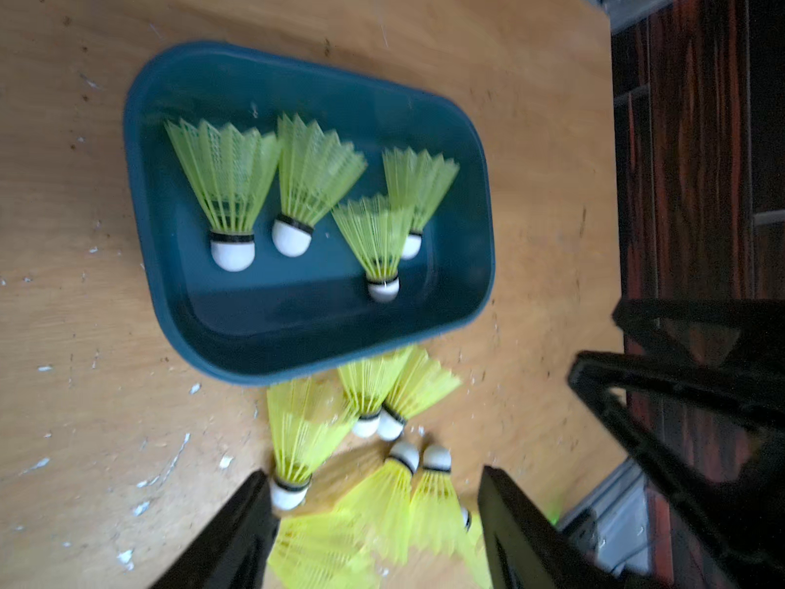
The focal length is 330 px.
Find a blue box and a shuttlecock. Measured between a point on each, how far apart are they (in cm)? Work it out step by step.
Blue box: at (275, 322), depth ≈ 24.4 cm
Shuttlecock: at (226, 158), depth ≈ 18.1 cm
Offset across the image ≈ 8.9 cm
Depth offset = 24.4 - 18.1 = 6.3 cm
Straight-line distance = √(offset across the image² + depth offset²) = √(8.9² + 6.3²) = 10.9 cm
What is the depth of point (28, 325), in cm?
17.5
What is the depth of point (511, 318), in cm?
41.0
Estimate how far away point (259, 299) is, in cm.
23.7
